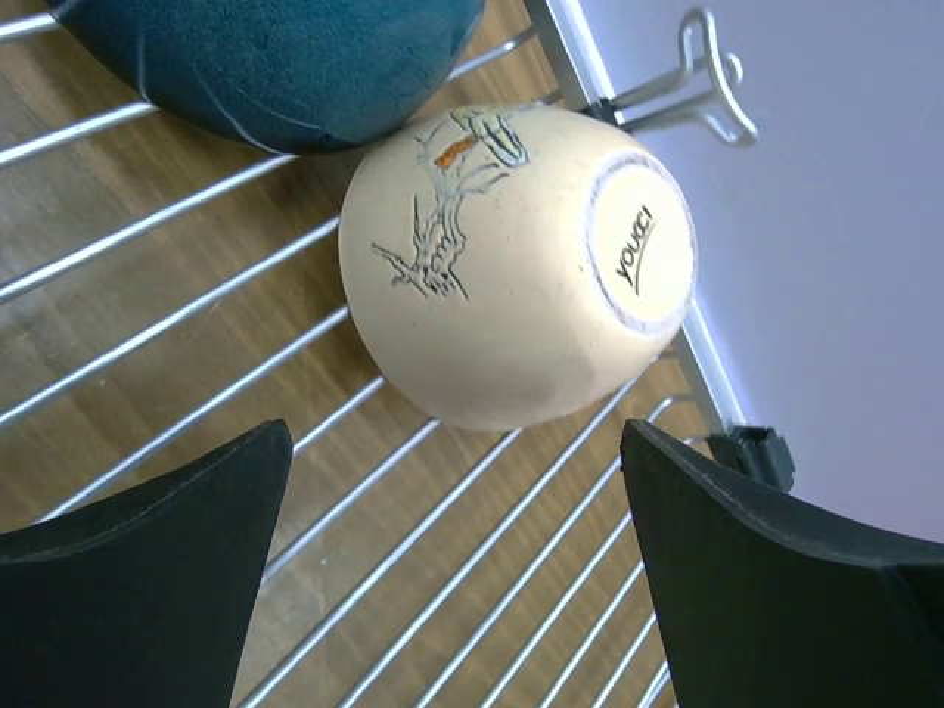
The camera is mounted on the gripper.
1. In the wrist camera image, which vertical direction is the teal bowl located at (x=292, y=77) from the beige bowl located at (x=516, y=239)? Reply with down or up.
Up.
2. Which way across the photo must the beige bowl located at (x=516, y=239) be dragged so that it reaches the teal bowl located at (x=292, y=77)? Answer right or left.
Left.
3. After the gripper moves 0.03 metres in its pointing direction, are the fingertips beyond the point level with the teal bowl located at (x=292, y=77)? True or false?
False.
